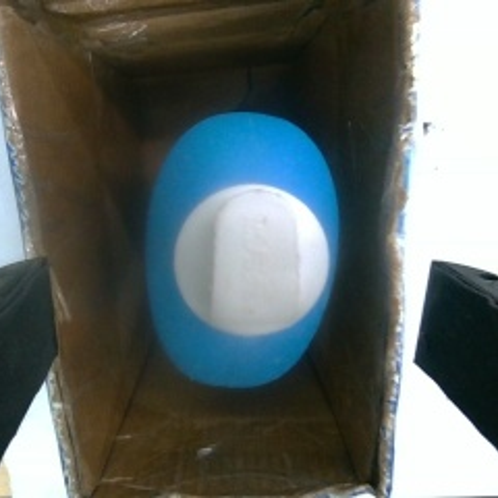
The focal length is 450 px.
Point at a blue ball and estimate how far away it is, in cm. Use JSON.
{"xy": [241, 233], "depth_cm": 8.6}
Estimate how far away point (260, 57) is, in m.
0.231
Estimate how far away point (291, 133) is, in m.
0.115
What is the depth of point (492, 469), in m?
0.312
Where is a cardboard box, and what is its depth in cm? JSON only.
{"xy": [86, 98], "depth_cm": 17.1}
